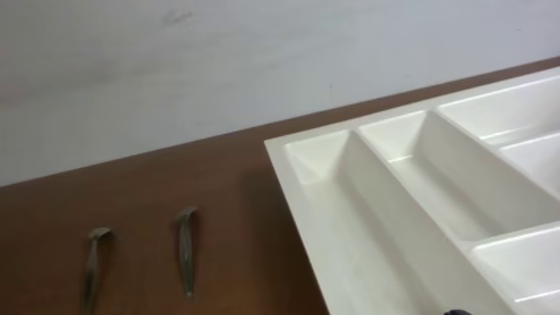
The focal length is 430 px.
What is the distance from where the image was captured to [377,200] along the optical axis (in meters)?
0.41

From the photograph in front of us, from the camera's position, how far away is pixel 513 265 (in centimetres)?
28.5

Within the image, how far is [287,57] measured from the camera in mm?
605

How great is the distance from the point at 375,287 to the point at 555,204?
0.13m

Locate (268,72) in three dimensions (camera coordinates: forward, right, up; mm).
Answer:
(610, -17, 118)

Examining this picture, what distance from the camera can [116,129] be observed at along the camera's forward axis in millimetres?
611

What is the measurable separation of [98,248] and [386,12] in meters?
0.47

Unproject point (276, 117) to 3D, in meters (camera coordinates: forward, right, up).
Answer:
(0.639, -0.006, 0.058)

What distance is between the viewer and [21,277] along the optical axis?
1.317ft

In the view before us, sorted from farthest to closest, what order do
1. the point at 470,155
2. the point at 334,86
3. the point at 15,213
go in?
the point at 334,86, the point at 15,213, the point at 470,155

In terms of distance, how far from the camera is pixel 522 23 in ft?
2.07

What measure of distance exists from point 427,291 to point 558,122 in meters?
0.29

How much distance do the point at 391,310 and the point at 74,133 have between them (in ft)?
1.65

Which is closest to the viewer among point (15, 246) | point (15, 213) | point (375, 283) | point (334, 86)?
point (375, 283)

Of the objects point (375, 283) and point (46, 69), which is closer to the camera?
point (375, 283)

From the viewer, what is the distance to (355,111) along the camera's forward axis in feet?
2.03

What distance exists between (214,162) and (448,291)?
1.111ft

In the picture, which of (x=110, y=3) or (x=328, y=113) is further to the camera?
(x=328, y=113)

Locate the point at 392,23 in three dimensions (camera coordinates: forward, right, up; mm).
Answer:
(607, 150, 180)

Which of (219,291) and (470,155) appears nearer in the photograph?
(219,291)

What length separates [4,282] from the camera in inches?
15.71

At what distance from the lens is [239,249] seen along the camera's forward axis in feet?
1.27

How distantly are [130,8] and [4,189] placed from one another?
0.33 m
